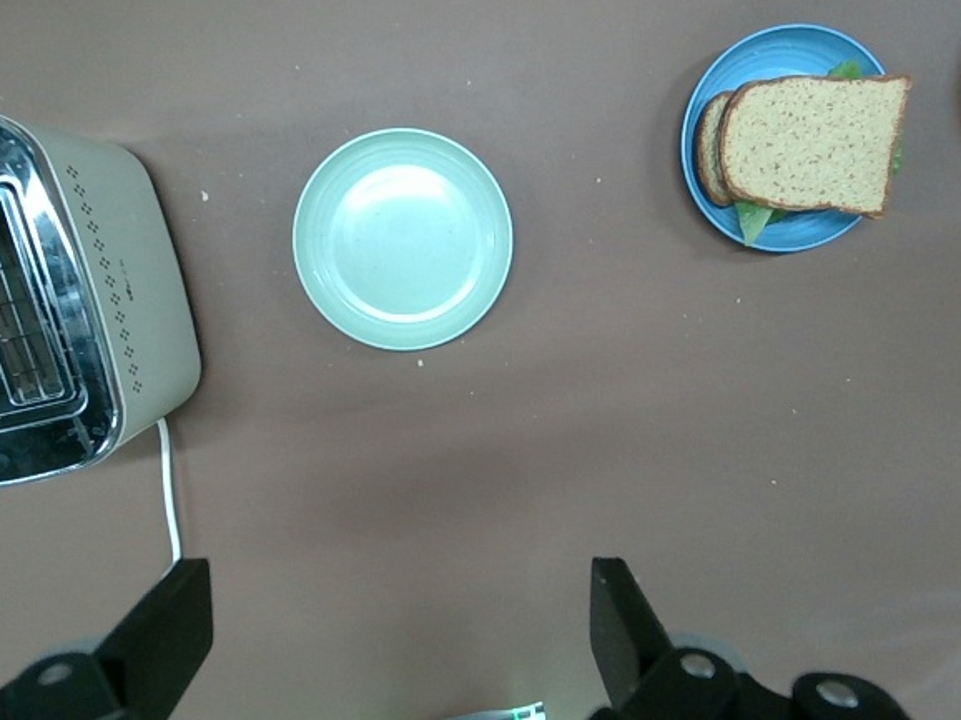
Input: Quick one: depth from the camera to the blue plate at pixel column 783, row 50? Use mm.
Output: About 578 mm
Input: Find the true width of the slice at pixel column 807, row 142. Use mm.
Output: About 142 mm
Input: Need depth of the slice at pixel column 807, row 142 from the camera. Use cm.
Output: About 54 cm
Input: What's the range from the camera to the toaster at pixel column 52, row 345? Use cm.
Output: About 43 cm
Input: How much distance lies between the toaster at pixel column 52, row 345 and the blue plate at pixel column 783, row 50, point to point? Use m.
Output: About 0.65 m
